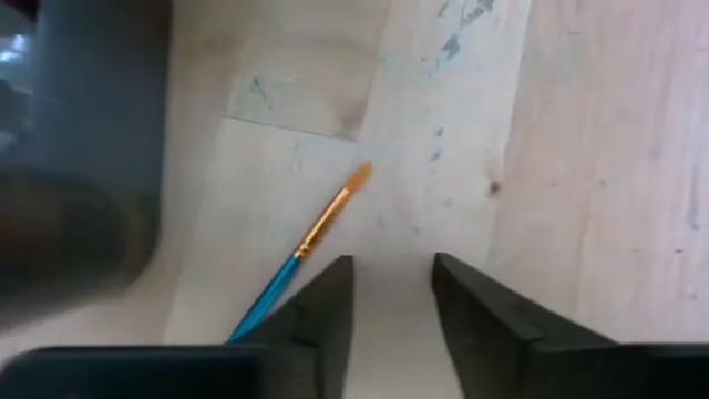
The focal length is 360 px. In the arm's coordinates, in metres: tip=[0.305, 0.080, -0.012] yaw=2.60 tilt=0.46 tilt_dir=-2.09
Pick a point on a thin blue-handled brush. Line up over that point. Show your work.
Thin blue-handled brush: pixel (266, 298)
Spot straight below the gripper: (390, 266)
Offset right in the picture ≈ -0.037 m
Offset up in the picture ≈ -0.009 m
Picture right, in the arm's axes = (cos(yaw), sin(yaw)) = (cos(2.60), sin(2.60)) = (-0.857, 0.516)
Picture up, in the arm's axes = (-sin(yaw), cos(yaw)) = (-0.516, -0.857)
Move = offset right × picture right + offset up × picture up = -0.037 × (-0.857, 0.516) + (-0.009) × (-0.516, -0.857) = (0.036, -0.011) m
New position = tip + move = (0.305, 0.080) + (0.036, -0.011) = (0.341, 0.069) m
Length of the move = √(0.036² + (-0.011)²) = 0.038 m
Lined up already (within 0.02 m)? 0.038 ≥ 0.02, so no
